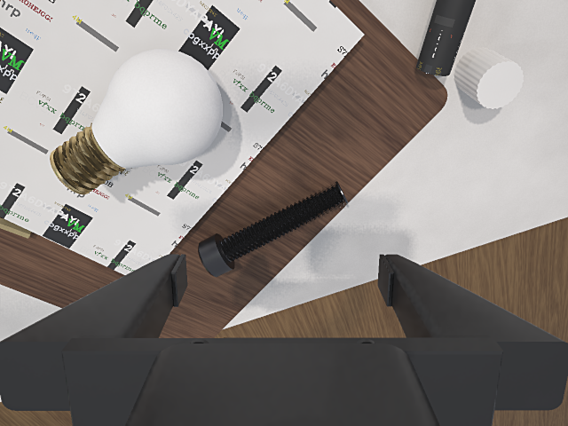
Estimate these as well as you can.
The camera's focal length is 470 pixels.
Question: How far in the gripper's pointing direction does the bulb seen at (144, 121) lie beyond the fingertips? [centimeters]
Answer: 4.5 centimeters.

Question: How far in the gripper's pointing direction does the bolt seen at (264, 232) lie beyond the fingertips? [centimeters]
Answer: 12.2 centimeters.

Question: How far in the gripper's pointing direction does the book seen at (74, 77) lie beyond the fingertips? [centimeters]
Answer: 8.6 centimeters.

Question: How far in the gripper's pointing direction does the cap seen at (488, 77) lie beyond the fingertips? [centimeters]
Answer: 10.4 centimeters.

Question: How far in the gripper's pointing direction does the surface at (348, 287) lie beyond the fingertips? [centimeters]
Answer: 17.1 centimeters.

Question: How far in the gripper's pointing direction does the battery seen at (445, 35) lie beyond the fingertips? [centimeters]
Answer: 10.2 centimeters.

